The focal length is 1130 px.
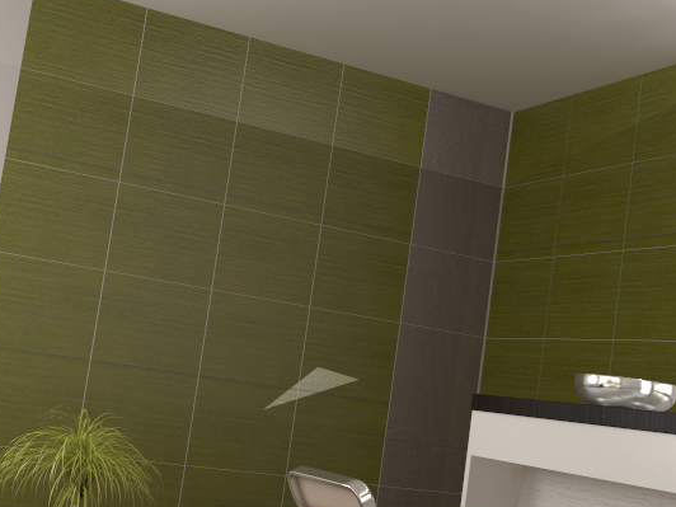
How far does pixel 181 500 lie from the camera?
17.3 ft

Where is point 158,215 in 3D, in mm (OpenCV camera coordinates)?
(-842, -178, 5293)

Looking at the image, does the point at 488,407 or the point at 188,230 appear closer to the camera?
the point at 488,407

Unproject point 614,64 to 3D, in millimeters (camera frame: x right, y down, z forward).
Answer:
(1273, -871, 5194)

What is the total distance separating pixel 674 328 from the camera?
478 centimetres

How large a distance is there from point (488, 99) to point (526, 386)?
1.55 metres

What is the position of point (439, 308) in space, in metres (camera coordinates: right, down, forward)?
(0.53, 0.29, 5.93)

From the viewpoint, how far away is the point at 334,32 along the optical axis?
5.30 meters

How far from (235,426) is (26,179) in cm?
151

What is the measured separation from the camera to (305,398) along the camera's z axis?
18.3 feet

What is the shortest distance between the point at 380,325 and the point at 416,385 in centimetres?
37

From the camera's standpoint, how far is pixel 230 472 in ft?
17.6

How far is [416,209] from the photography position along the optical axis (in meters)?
5.91

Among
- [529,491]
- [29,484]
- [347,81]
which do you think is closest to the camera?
[529,491]

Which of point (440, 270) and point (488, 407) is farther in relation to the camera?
point (440, 270)

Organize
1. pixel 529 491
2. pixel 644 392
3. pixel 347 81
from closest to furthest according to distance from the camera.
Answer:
pixel 644 392, pixel 529 491, pixel 347 81

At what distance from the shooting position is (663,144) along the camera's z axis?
5.05 m

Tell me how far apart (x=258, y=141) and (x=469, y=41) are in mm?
1140

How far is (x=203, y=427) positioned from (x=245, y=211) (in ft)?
3.47

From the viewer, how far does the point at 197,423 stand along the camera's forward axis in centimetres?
532

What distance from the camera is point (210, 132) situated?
5.43 meters

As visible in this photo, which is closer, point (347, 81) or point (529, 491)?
point (529, 491)

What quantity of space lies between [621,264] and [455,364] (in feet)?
3.87
